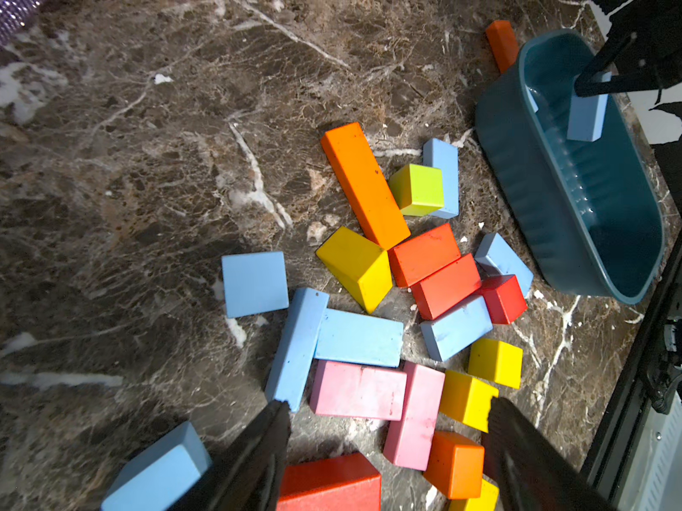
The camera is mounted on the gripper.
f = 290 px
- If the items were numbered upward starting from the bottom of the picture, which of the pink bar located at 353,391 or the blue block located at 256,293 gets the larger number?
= the blue block
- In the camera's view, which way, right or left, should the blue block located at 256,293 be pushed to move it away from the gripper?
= left
